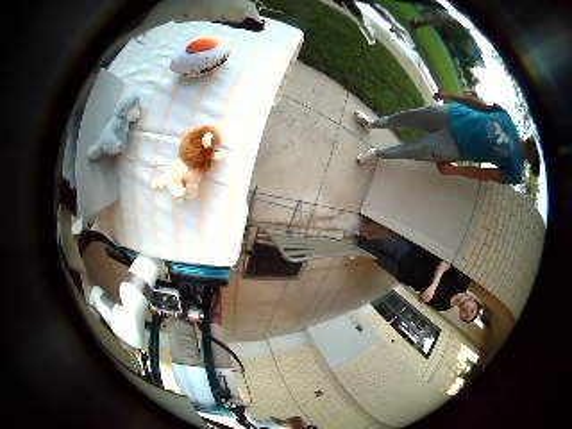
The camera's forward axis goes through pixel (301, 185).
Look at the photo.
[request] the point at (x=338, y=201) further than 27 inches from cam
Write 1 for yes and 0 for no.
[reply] 1
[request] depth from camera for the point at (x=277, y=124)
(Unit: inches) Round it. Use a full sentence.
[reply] In camera coordinates, the point at (x=277, y=124) has a depth of 38 inches.
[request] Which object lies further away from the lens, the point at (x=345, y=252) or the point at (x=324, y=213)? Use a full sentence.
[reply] Comparing the point at (x=324, y=213) and the point at (x=345, y=252), the more distant object is the point at (x=324, y=213).
